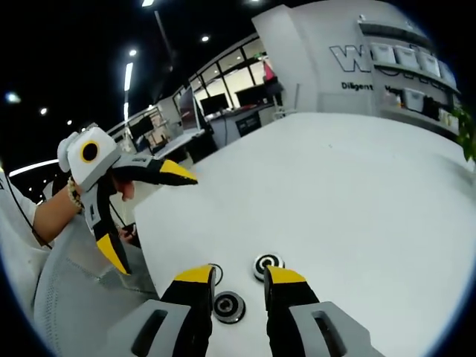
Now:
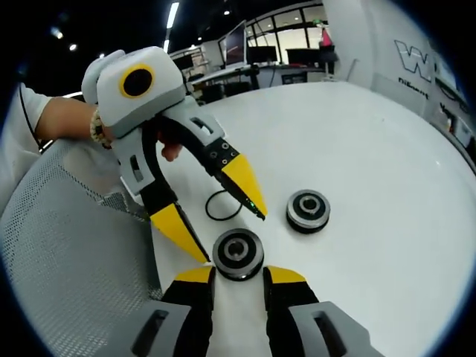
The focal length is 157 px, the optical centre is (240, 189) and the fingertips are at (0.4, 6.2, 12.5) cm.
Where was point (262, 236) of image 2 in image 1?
[240, 291]
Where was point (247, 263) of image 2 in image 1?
[234, 311]
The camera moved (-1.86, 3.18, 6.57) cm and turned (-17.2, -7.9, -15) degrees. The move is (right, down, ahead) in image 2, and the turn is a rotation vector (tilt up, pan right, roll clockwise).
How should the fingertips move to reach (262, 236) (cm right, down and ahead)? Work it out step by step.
In image 1: (240, 291)
Lens distortion: too large to triangulate
Depth: about 14.3 cm
Right of the camera: about 2.1 cm
Down from the camera: about 4.4 cm
From the fingertips = (right, down, depth) - fingertips = (2.1, 4.4, 14.3) - (0.4, 6.2, 12.5) = (1.7, -1.8, 1.8) cm
Between the fingers? no
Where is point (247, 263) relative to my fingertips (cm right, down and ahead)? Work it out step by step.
In image 1: (234, 311)
Lens distortion: too large to triangulate
Depth: about 10.9 cm
Right of the camera: about 0.6 cm
Down from the camera: about 5.6 cm
From the fingertips = (right, down, depth) - fingertips = (0.6, 5.6, 10.9) - (0.4, 6.2, 12.5) = (0.2, -0.6, -1.6) cm
Between the fingers? yes
